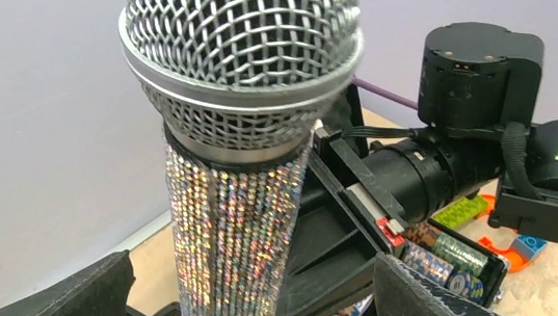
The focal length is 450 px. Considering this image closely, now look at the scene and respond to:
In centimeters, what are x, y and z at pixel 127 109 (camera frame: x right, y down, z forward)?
(-18.7, -5.9, 55.5)

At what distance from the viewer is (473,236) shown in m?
0.655

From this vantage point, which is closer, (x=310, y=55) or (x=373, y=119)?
(x=310, y=55)

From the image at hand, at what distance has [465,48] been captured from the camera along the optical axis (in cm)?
27.3

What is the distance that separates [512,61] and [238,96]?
225 millimetres

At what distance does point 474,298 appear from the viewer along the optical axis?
1.772 ft

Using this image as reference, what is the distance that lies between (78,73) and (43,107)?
52mm

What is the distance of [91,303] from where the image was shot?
0.111 meters

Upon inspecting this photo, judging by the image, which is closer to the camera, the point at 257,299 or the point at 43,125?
the point at 257,299

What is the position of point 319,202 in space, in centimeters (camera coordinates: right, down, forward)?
(2.6, 2.8, 28.4)

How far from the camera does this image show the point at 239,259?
0.452 feet

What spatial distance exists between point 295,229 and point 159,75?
201 millimetres

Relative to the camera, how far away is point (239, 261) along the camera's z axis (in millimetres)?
139

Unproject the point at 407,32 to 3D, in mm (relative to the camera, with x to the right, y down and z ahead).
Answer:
(222, -215, 787)

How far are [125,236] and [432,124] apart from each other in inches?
19.42

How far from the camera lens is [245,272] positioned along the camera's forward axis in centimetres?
14.4

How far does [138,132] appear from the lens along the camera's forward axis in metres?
0.583

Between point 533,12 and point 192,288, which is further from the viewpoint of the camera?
point 533,12

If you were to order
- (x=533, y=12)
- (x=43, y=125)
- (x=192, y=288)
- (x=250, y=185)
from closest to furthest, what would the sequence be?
(x=250, y=185)
(x=192, y=288)
(x=43, y=125)
(x=533, y=12)

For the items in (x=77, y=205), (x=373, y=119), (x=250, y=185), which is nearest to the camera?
(x=250, y=185)

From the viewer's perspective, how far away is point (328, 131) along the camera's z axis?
298 mm

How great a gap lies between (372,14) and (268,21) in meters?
0.785
